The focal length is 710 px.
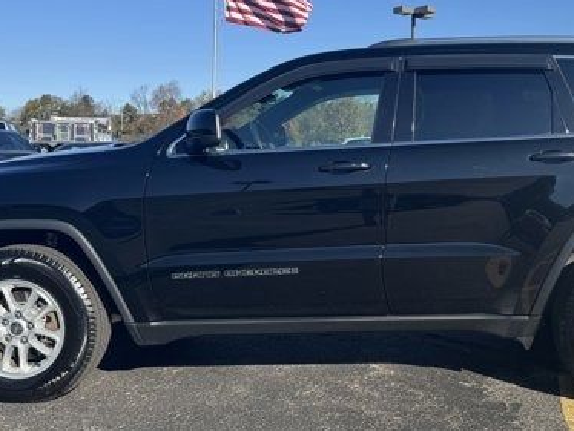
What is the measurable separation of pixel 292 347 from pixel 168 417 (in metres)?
1.25

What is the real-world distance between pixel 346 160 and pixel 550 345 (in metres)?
2.07

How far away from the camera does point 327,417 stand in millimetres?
3719

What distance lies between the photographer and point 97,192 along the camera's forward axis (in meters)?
3.94

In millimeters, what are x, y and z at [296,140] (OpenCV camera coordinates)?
(58, -414, 3908)

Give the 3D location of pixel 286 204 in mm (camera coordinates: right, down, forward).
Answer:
(0, -58, 3752)

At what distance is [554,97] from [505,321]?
124 cm

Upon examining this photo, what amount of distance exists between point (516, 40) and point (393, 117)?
87 centimetres

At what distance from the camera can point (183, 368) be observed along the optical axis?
459 cm

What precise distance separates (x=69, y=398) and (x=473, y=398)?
7.39ft

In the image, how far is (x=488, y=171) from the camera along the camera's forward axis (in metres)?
3.59

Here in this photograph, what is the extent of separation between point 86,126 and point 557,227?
154 ft

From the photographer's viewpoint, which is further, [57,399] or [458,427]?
[57,399]

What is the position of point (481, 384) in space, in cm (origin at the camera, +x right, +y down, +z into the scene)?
(112, 97, 405)

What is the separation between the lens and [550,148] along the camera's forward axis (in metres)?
3.60

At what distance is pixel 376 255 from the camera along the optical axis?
146 inches

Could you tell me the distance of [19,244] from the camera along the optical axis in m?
4.20

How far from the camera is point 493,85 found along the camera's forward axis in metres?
3.79

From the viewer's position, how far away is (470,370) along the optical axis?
4.30m
